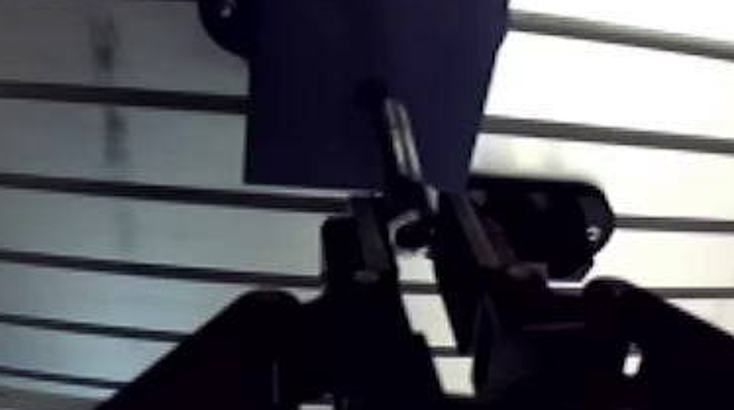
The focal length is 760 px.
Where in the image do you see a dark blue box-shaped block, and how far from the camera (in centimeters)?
[369, 30], 21.3 centimeters

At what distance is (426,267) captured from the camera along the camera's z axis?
37.5 cm

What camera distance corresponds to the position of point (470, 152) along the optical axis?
0.800ft

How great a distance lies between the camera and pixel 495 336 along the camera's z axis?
0.438 ft

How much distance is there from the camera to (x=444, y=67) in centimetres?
22.3

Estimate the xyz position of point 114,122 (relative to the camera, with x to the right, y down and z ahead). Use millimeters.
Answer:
(-107, -35, 308)

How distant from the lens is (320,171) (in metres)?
0.244

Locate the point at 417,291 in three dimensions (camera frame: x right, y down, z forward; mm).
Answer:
(26, 44, 384)

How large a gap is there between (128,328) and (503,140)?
22.3 centimetres

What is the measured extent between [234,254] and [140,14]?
5.13 inches

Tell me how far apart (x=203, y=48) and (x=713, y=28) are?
0.218 metres

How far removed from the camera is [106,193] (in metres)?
0.333

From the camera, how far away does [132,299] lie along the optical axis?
0.375 metres

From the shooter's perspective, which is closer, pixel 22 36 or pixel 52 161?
pixel 22 36

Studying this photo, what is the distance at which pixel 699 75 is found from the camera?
1.033ft

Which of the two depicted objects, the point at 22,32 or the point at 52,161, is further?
the point at 52,161

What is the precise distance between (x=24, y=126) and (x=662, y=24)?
27.9 cm

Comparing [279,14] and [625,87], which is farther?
[625,87]
